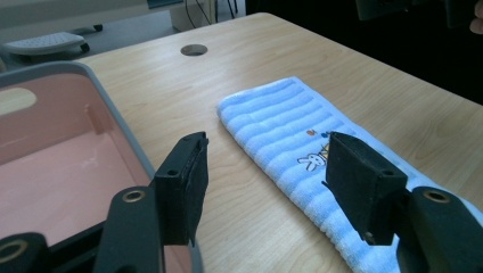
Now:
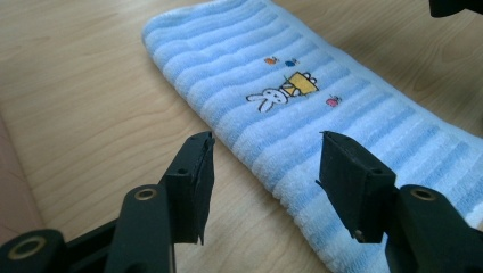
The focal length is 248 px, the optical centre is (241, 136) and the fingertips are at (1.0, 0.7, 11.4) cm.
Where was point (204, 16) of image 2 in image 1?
[260, 96]
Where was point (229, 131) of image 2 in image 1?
[288, 183]
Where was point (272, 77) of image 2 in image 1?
[313, 145]
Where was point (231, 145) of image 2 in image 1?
[289, 193]
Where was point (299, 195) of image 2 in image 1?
[340, 229]
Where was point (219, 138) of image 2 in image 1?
[279, 187]
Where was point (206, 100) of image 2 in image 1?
[270, 160]
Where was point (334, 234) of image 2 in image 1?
[364, 256]
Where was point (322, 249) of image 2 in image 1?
[356, 266]
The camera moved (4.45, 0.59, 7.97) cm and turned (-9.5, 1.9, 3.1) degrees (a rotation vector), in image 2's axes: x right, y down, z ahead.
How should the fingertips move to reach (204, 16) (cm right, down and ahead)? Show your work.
Same point in image 1: (260, 96)
Lens distortion: small
Corrected for the turn = (260, 96) rotated by (9.5, -1.9, -3.1) degrees = (249, 52)
Disparity in x = 249 - 204 = 45 px
Pixels from centre = 249 - 241 = 8 px
Depth = (focal length * move right - pixels from centre * move ahead) / disparity = (248 * 4.45 - 8 * 7.97) / 45 = (1103.6 - 63.76) / 45 = 1039.84 / 45 = 23.1 cm
Right of the camera = (x - centre x) * depth / focal length = (204 - 241) * 23.1 / 248 = -3.4 cm
Down from the camera = (y - centre y) * depth / focal length = (16 - 136) * 23.1 / 248 = -11.2 cm
Offset = (right, down, depth) - fingertips = (-3.4, -11.2, 23.1) - (1.0, 0.7, 11.4) = (-4.4, -11.9, 11.7) cm
If I closed now, would that point be between the fingertips? no
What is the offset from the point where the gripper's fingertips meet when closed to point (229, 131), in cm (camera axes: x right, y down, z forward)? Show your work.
Same point in image 1: (288, 183)
Lens distortion: small
Corrected for the turn = (288, 183) rotated by (9.5, -1.9, -3.1) degrees = (280, 139)
Disparity in x = 280 - 229 = 51 px
Pixels from centre = 280 - 241 = 39 px
Depth = (focal length * move right - pixels from centre * move ahead) / disparity = (248 * 4.45 - 39 * 7.97) / 51 = (1103.6 - 310.83) / 51 = 792.77 / 51 = 15.5 cm
Right of the camera = (x - centre x) * depth / focal length = (229 - 241) * 15.5 / 248 = -0.8 cm
Down from the camera = (y - centre y) * depth / focal length = (131 - 136) * 15.5 / 248 = -0.3 cm
Offset = (right, down, depth) - fingertips = (-0.8, -0.3, 15.5) - (1.0, 0.7, 11.4) = (-1.8, -1.0, 4.1) cm
If I closed now, would that point be between the fingertips? no
